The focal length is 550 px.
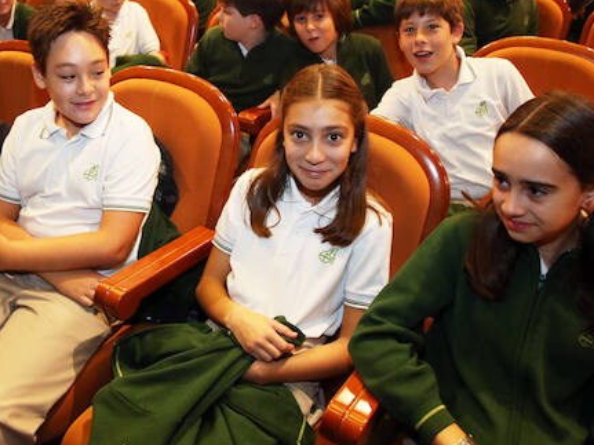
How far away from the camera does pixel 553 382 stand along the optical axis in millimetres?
1123

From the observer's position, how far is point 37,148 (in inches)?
60.1

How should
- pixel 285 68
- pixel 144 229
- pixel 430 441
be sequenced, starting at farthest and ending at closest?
1. pixel 285 68
2. pixel 144 229
3. pixel 430 441

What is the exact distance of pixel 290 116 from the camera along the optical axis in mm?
1294

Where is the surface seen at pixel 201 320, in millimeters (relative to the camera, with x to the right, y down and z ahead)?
(-289, 284, 1648)

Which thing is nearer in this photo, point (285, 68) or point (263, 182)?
point (263, 182)

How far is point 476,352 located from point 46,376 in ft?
3.26

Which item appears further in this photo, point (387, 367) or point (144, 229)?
point (144, 229)

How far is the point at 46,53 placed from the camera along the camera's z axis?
143 cm

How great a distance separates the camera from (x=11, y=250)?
56.0 inches

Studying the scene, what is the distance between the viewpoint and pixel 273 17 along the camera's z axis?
2.27m

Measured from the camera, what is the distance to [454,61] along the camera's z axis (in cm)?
188

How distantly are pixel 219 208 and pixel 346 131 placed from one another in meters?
0.60

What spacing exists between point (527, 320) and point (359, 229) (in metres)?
0.38

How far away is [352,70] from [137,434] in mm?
1679

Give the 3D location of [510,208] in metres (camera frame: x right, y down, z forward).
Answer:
(0.38, -0.03, 1.05)

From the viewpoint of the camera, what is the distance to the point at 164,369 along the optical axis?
1226mm

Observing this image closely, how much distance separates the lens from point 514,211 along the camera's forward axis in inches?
41.0

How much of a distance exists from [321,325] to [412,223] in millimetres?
345

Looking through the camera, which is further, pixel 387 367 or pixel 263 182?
pixel 263 182

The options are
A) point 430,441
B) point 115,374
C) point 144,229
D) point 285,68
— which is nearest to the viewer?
point 430,441

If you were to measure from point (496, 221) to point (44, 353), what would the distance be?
110 centimetres

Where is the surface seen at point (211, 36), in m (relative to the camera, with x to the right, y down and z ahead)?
(-0.41, -0.88, 2.50)
